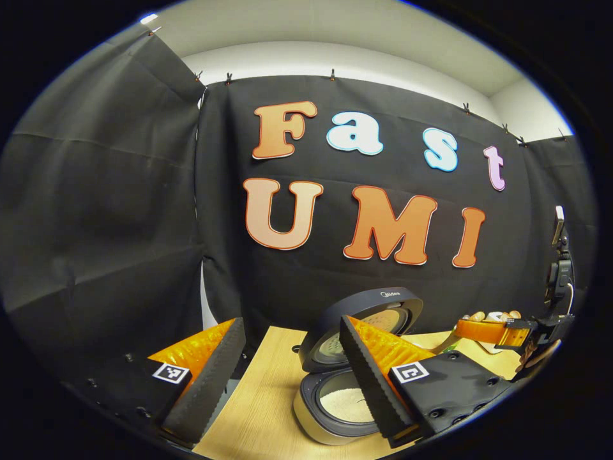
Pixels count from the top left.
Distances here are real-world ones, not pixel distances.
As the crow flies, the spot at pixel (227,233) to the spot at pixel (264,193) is 0.283 m.
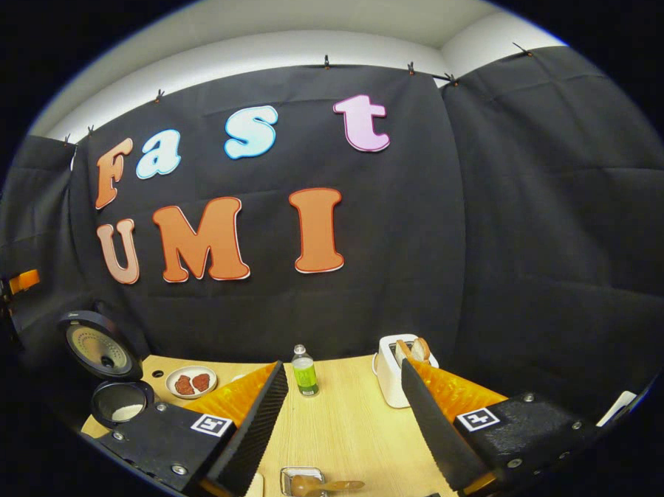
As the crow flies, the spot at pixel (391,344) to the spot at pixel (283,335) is 0.399 m.
